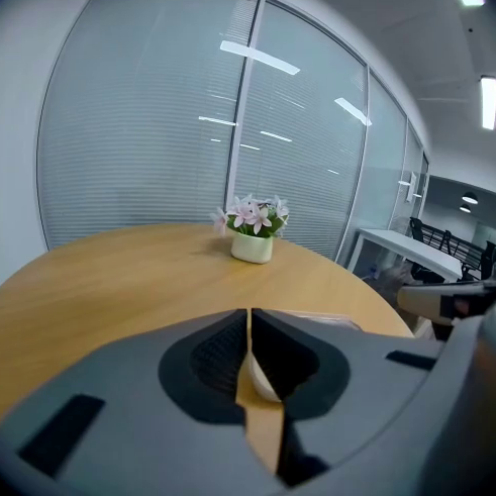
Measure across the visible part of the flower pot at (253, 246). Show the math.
True size ~ 12.0 cm
Opposite edges: (231, 245), (272, 251)
Size in pixels = sqrt((272 - 231)**2 + (251 - 245)**2) = 41 px
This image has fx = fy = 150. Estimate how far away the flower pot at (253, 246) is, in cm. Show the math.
Distance = focal length * true size / size in pixels = 150 * 12.0 / 41 = 43.9 cm
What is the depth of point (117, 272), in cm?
28.3
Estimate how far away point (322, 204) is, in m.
1.041
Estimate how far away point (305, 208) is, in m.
0.996
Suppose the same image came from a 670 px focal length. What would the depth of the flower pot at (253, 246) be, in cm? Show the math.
Distance = focal length * true size / size in pixels = 670 * 12.0 / 41 = 196.1 cm
